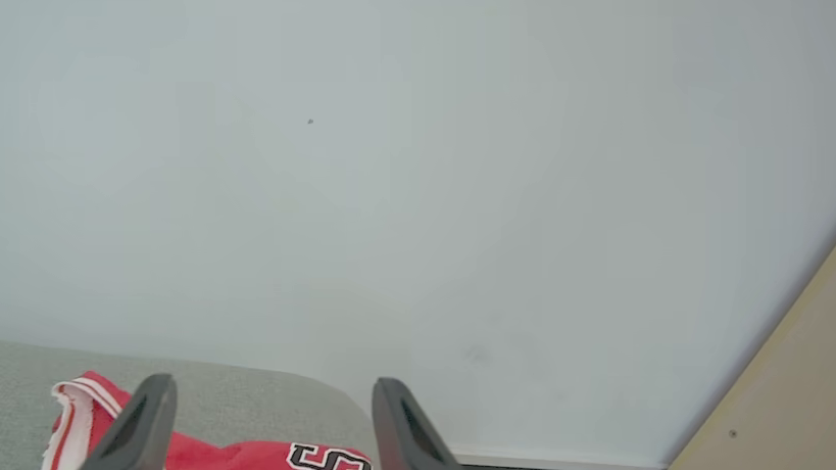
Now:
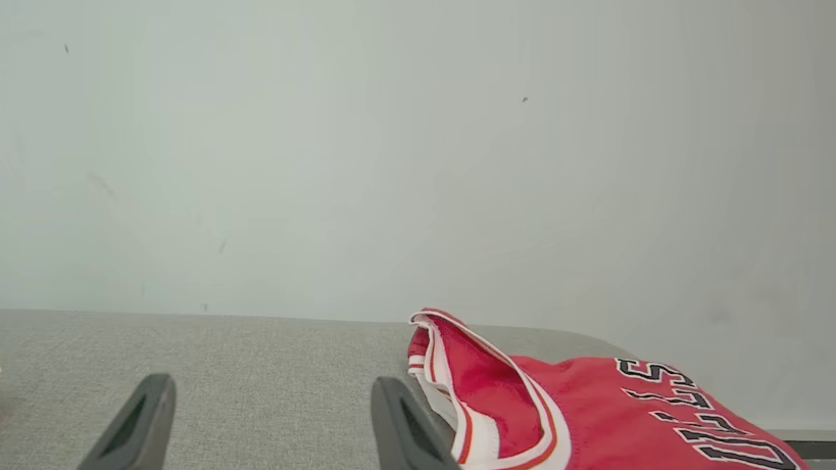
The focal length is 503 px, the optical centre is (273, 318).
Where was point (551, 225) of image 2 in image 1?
[331, 254]
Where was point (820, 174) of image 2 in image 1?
[576, 238]
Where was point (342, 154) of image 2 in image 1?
[109, 146]
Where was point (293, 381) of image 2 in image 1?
out of view
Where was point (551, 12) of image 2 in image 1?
[345, 33]
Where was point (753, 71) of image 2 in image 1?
[530, 132]
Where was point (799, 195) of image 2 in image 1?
[556, 255]
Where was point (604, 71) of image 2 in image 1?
[393, 106]
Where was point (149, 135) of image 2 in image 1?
out of view
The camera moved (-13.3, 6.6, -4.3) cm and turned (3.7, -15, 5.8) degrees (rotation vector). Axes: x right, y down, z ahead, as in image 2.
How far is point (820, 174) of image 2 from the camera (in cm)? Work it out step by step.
Same point in image 1: (576, 238)
Lens distortion: too large to triangulate
Depth by eye ≈ 60.0 cm
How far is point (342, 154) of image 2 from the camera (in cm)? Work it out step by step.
Same point in image 1: (109, 146)
Lens distortion: small
Without the rotation = (109, 146) rotated by (-3.7, 15, -5.8) degrees = (234, 199)
Disparity in x = 234 - 342 = -108 px
Pixels from centre = 234 - 273 = -39 px
Depth = (focal length * move right - pixels from centre * move ahead) / disparity = (503 * (-13.3) - (-39) * (-4.3)) / (-108) = (-6689.9 - 167.7) / (-108) = -6857.6 / (-108) = 63.5 cm
